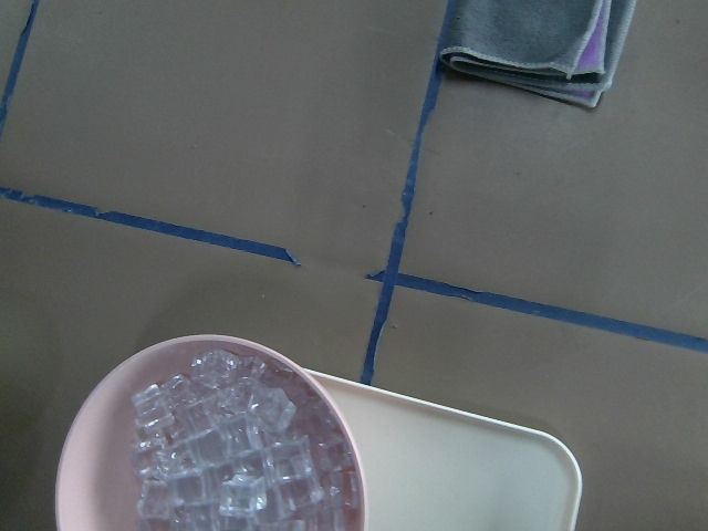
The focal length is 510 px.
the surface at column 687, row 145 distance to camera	37.9cm
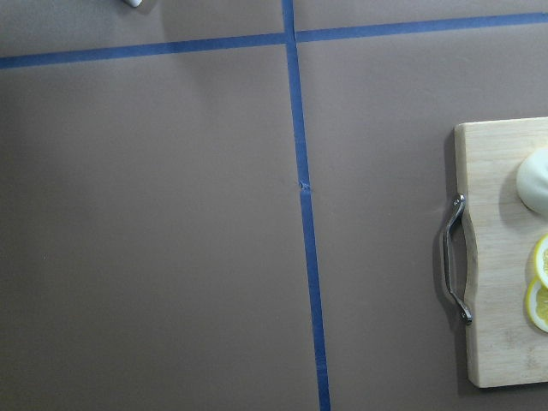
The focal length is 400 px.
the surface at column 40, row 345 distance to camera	35.5cm
